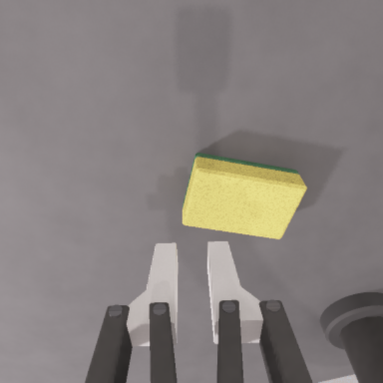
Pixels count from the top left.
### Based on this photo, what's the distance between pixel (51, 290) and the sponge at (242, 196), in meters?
~0.24 m

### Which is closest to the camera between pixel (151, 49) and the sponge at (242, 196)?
pixel (151, 49)

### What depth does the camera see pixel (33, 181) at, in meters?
~0.26 m

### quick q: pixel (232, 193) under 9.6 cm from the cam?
no

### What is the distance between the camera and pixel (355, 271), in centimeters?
~33 cm

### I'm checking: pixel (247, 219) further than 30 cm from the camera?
no

